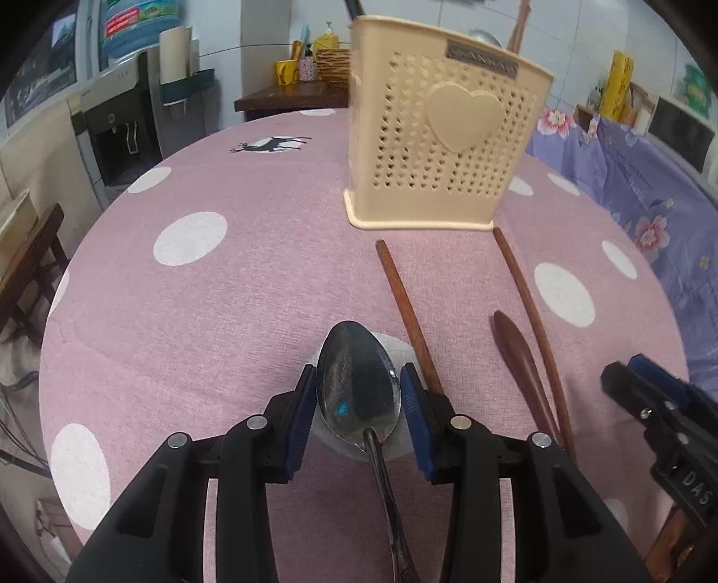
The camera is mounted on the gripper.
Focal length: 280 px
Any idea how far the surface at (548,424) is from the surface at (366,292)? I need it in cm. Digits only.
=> 13.8
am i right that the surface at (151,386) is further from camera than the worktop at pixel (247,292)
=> No
